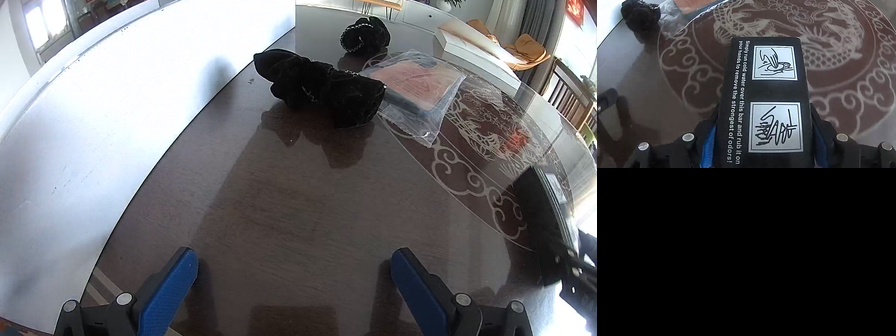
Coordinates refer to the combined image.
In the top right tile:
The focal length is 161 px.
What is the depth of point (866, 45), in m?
0.169
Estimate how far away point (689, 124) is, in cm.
11.8
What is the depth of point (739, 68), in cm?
10.8
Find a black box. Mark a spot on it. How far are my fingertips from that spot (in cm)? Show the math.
Where the fingertips would meet: pixel (765, 109), depth ≈ 12.9 cm
Black box: pixel (765, 102), depth ≈ 9.4 cm
Ahead = object depth - fingertip depth = 9.4 - 12.9 = -3.5 cm
Right of the fingertips ≈ 0.0 cm
Down from the fingertips ≈ -1.4 cm
Straight-line distance = sqrt(ahead^2 + right^2 + down^2) = sqrt((-3.5)^2 + 0.0^2 + (-1.4)^2) = 3.8 cm
